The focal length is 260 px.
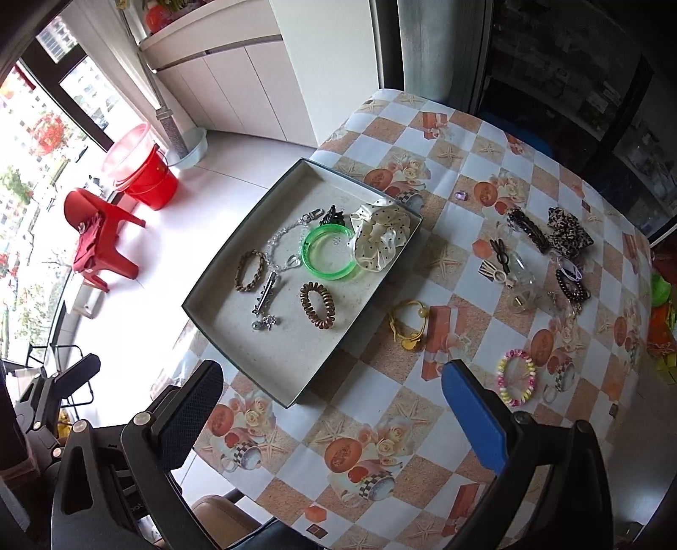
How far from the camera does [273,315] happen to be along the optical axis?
1.104 feet

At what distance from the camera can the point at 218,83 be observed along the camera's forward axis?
826mm

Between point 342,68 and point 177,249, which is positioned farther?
point 177,249

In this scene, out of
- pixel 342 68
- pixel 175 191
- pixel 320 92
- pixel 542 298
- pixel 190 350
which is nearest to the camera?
pixel 542 298

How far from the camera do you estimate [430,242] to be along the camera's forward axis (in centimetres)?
33.5

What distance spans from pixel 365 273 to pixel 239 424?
0.268m

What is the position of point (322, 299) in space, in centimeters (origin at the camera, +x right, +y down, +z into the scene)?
(-1.2, 1.4, 33.3)

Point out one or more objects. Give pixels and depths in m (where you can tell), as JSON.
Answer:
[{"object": "brown spiral hair tie", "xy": [307, 301]}, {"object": "leopard scrunchie", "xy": [567, 233]}, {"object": "shallow grey tray", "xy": [237, 254], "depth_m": 0.369}, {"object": "white dotted scrunchie", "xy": [381, 237], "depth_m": 0.312}, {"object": "yellow hair tie", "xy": [408, 322]}, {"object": "green bangle", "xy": [330, 275]}]

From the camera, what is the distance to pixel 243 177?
1187 millimetres

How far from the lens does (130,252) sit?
3.997 feet

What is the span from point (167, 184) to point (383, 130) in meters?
1.336

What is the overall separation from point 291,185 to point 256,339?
23.9cm

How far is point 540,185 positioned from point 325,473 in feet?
1.864

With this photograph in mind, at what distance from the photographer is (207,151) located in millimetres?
1329

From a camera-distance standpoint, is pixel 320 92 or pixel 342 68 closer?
pixel 342 68

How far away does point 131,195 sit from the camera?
3.543 ft

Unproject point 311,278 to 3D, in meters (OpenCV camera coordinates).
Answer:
(-0.026, -0.013, 0.342)

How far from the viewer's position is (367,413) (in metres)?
0.286
